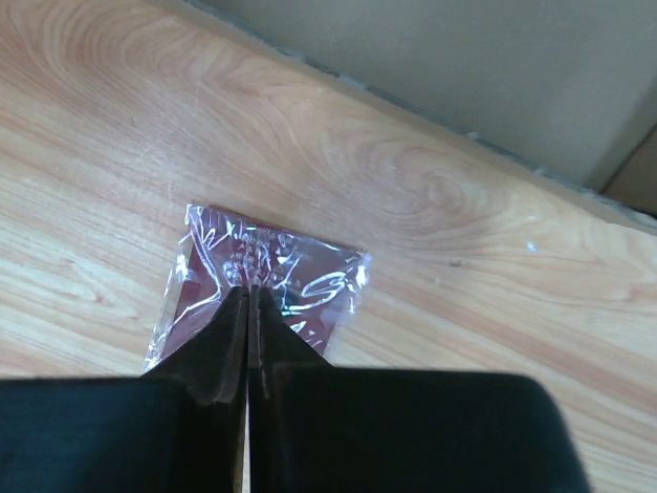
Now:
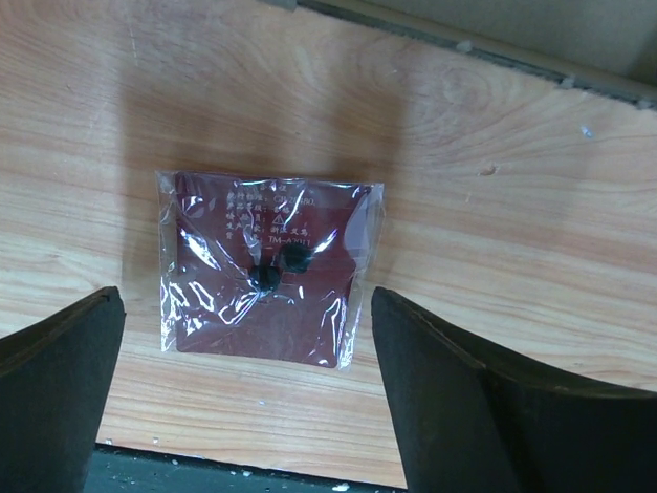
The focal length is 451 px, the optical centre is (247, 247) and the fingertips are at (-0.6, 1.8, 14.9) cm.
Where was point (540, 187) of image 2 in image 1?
[494, 285]
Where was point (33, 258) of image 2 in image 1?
[49, 259]
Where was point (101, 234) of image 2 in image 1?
[119, 249]
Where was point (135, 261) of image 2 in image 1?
[142, 281]
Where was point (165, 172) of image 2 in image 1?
[192, 205]
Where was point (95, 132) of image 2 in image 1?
[143, 162]
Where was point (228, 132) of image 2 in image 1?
[253, 186]
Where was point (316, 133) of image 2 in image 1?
[324, 203]
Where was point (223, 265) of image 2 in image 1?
[223, 297]
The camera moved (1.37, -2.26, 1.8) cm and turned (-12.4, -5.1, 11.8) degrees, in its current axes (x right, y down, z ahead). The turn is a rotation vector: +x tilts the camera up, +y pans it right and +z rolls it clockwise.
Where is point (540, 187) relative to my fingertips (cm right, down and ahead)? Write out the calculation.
In image 1: (494, 285)
Lens distortion: small
With the camera's turn undone = (494, 285) rotated by (12.4, 5.1, -11.8) degrees = (546, 127)
Disparity in y = 127 - 187 = -60 px
Pixels from centre = 127 - 247 = -120 px
Depth = (focal length × move down - pixels from centre × move ahead) / disparity = (451 × (-2.26) - (-120) × 1.8) / (-60) = (-1019.26 - (-216)) / (-60) = -803.26 / (-60) = 13.4 cm
Right of the camera = (x - centre x) × depth / focal length = (540 - 247) × 13.4 / 451 = 8.7 cm
Down from the camera = (y - centre y) × depth / focal length = (187 - 247) × 13.4 / 451 = -1.8 cm
Offset = (right, down, depth) - fingertips = (8.7, -1.8, 13.4) - (-0.6, 1.8, 14.9) = (9.3, -3.6, -1.5) cm
If I closed now, would that point be between the fingertips? no
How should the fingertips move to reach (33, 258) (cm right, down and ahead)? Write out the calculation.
In image 1: (49, 259)
Lens distortion: small
With the camera's turn undone = (49, 259) rotated by (12.4, 5.1, -11.8) degrees = (90, 198)
Disparity in y = 198 - 258 = -60 px
Pixels from centre = 198 - 247 = -49 px
Depth = (focal length × move down - pixels from centre × move ahead) / disparity = (451 × (-2.26) - (-49) × 1.8) / (-60) = (-1019.26 - (-88.2)) / (-60) = -931.06 / (-60) = 15.5 cm
Right of the camera = (x - centre x) × depth / focal length = (33 - 247) × 15.5 / 451 = -7.4 cm
Down from the camera = (y - centre y) × depth / focal length = (258 - 247) × 15.5 / 451 = 0.4 cm
Offset = (right, down, depth) - fingertips = (-7.4, 0.4, 15.5) - (-0.6, 1.8, 14.9) = (-6.8, -1.4, 0.6) cm
If I closed now, would that point be between the fingertips? no
